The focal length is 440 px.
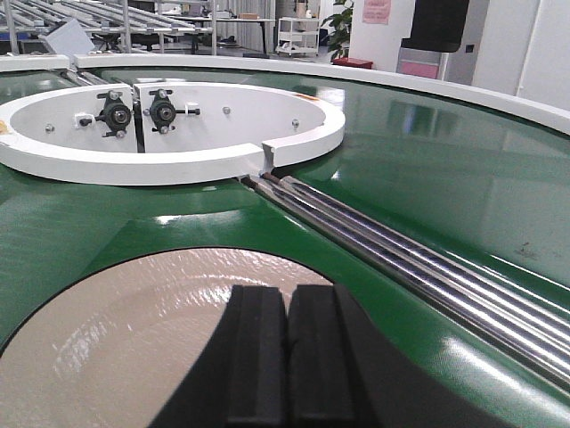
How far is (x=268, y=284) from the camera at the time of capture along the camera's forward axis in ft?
1.116

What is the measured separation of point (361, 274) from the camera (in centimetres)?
42.7

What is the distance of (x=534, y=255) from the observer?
46.8cm

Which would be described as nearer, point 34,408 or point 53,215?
point 34,408

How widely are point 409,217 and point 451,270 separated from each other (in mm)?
122

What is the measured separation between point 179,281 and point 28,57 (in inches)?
51.27

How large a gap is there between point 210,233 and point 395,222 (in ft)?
0.731

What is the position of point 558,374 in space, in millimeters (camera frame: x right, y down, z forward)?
(194, 125, 313)

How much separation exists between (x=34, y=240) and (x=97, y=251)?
0.234 feet

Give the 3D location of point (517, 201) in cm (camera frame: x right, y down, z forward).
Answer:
(31.7, 0.4, 60.3)

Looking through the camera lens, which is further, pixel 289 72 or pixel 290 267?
pixel 289 72

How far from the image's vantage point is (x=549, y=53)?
9.121ft

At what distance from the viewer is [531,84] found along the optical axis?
2890mm

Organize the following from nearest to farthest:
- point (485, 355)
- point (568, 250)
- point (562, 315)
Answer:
1. point (485, 355)
2. point (562, 315)
3. point (568, 250)

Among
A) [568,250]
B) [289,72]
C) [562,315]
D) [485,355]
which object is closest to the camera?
[485,355]

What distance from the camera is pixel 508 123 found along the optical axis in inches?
39.76

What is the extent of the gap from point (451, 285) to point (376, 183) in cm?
25.7

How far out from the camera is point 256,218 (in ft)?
1.715

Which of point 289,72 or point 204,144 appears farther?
point 289,72

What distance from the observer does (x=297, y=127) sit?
1.006 m

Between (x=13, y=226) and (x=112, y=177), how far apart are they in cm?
13.1

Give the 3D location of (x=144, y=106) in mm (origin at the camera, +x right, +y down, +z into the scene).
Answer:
(-330, -219, 1040)

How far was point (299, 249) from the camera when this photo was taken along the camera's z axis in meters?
0.465
